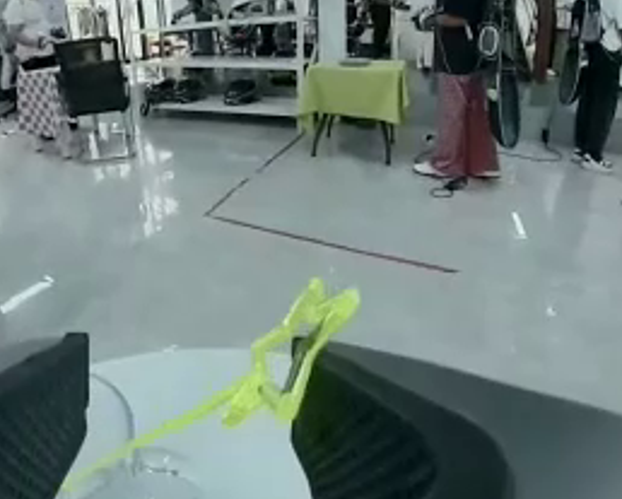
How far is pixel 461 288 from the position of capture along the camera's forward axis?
1683 mm

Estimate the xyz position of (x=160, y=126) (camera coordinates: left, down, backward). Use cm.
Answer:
(151.6, -125.4, -338.7)

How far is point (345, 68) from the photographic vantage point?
2320 millimetres

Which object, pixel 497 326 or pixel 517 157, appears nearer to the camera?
pixel 497 326

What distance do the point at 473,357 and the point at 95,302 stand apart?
4.848 ft

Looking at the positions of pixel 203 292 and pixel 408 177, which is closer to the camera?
pixel 203 292

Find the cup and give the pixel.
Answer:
(107, 478)

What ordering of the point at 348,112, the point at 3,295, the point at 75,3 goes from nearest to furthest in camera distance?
the point at 3,295 < the point at 348,112 < the point at 75,3

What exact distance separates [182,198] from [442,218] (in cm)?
154.7

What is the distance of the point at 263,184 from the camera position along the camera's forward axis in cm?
242.4

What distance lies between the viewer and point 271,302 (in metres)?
1.54

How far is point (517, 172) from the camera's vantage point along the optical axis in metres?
2.75

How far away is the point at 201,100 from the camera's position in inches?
150.62

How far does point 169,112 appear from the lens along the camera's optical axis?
3.90 m

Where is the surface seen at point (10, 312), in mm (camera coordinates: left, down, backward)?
(1221, 341, -1221)

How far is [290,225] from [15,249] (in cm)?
153.2

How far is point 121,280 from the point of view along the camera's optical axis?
4.975ft

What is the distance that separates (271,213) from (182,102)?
2.43m
